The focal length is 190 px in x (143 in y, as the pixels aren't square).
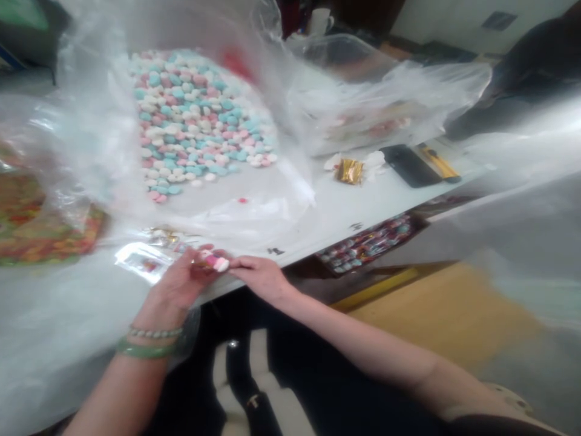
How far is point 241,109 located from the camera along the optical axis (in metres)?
0.474

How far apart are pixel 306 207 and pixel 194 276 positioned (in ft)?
0.931

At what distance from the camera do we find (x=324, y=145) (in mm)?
510

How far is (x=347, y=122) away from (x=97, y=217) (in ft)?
2.121

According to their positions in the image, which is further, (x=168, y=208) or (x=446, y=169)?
(x=446, y=169)

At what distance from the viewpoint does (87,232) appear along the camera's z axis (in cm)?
32.6

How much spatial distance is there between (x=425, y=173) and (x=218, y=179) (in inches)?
20.14

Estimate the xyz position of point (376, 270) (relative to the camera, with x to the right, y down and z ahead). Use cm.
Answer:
(39.6, 33.4, 100.7)

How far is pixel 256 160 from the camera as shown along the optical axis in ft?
1.613

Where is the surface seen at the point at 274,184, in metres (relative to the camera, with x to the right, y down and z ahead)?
(-0.041, -0.107, 0.472)

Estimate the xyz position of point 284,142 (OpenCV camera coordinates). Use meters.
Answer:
(-0.019, -0.253, 0.501)

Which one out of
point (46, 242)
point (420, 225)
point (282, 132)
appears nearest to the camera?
point (46, 242)

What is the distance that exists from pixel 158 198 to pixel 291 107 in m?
0.443

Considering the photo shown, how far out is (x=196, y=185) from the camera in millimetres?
438

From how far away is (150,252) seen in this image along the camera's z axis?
0.347m

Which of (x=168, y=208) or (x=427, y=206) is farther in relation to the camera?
(x=427, y=206)

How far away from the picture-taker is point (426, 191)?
535 mm

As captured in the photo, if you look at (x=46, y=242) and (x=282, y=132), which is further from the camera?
(x=282, y=132)

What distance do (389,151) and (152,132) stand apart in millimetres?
591

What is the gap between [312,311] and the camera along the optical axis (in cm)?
27.8

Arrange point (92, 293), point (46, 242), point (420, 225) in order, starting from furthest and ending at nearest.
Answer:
1. point (420, 225)
2. point (46, 242)
3. point (92, 293)

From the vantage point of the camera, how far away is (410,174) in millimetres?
548

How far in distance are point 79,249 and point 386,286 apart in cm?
80.4
